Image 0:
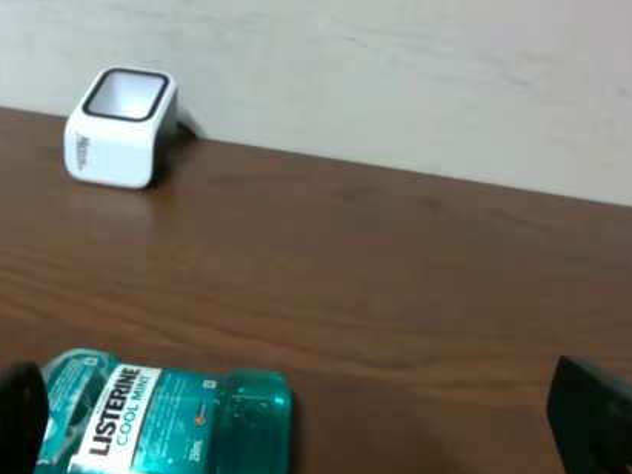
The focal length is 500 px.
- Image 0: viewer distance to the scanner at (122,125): 44.9 cm
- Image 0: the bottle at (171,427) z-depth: 22.7 cm
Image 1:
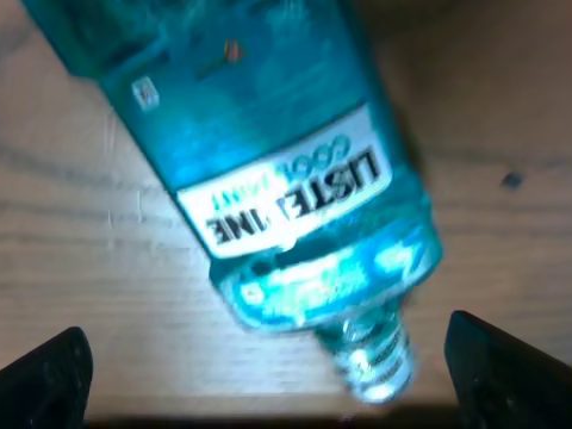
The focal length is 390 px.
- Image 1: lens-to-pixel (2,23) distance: 11.3 cm
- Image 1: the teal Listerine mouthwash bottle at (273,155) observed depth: 9.8 cm
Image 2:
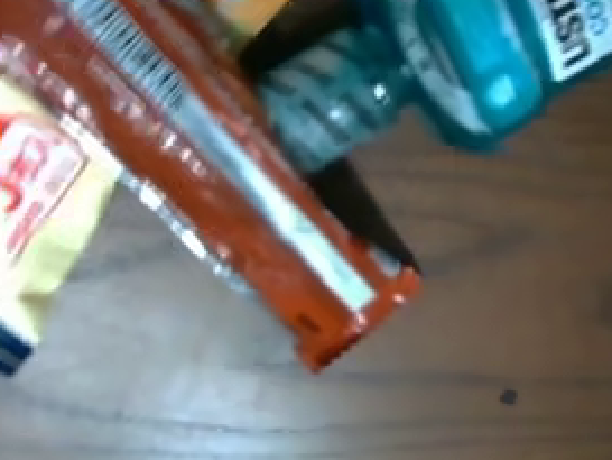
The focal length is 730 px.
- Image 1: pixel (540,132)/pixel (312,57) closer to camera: Pixel (312,57)
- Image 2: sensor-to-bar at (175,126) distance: 19.3 cm
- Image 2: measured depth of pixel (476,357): 27.5 cm
